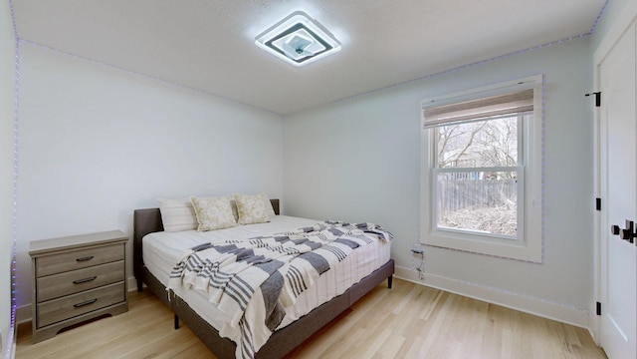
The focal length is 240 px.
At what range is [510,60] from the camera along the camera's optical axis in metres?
2.29

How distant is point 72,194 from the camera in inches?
90.5

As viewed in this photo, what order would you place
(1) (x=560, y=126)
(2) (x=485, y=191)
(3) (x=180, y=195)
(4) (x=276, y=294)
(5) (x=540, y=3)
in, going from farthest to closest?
(3) (x=180, y=195) > (2) (x=485, y=191) > (1) (x=560, y=126) > (5) (x=540, y=3) > (4) (x=276, y=294)

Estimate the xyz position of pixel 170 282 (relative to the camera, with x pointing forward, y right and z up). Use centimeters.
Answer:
(172, -108, -75)

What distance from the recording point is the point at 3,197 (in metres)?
1.45

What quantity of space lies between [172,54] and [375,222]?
2.96 metres

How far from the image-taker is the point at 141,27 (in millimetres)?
1870

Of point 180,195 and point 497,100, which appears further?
point 180,195

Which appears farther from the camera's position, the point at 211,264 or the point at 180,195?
the point at 180,195

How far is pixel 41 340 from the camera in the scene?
5.83 feet

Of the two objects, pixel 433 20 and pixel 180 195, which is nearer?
pixel 433 20

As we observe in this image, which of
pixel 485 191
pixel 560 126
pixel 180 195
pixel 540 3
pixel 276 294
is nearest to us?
pixel 276 294

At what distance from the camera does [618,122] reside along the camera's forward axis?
150 centimetres

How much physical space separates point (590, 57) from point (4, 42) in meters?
4.20

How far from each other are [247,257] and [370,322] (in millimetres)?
1233

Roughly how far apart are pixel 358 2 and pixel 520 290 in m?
2.85

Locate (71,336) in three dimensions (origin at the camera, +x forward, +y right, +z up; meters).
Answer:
(1.84, -1.93, -1.22)

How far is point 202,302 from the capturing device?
1.52m

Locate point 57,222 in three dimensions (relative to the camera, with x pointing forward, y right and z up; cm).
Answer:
(222, -245, -41)

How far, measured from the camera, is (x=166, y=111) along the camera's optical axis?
2.92m

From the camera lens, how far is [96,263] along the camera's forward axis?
206 cm

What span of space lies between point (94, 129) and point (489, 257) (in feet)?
13.9

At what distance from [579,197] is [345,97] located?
269 centimetres
